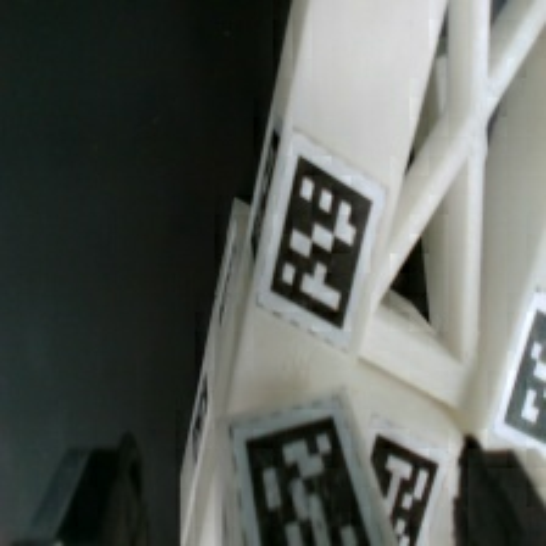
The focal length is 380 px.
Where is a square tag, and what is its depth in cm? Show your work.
Position in the image: (313, 264)
Edge pixels: (266, 228), (368, 251)
Size in pixels = sqrt((368 - 266)^2 + (251 - 228)^2) = 105 px
Actual size: about 2.7 cm
Depth = focal length * actual size / size in pixels = 380 * 2.7 / 105 = 9.8 cm
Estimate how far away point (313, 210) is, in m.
0.097
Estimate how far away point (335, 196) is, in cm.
9.7
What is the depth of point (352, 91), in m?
0.093
